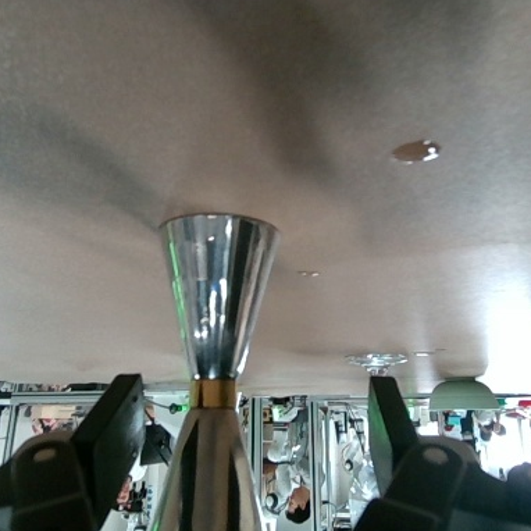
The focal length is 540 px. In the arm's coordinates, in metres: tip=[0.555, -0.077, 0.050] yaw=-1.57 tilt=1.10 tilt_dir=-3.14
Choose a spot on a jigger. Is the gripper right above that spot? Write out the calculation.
Jigger: at (217, 293)
Spot straight below the gripper: (254, 419)
Offset right in the image: about -0.011 m
Offset up in the image: about 0.008 m
Image right, in the arm's axes = (cos(yaw), sin(yaw)) = (cos(-1.57), sin(-1.57)) = (0.001, -1.000)
Image up, in the arm's axes = (-sin(yaw), cos(yaw)) = (1.000, 0.001)
Move = offset right * image right + offset up * image up = -0.011 * (0.001, -1.000) + 0.008 * (1.000, 0.001) = (0.008, 0.011) m
New position = tip + move = (0.555, -0.077) + (0.008, 0.011) = (0.563, -0.066) m
Distance to move = sqrt(0.008^2 + 0.011^2) = 0.014 m
Lined up (within 0.02 m)? 0.014 < 0.02, so yes
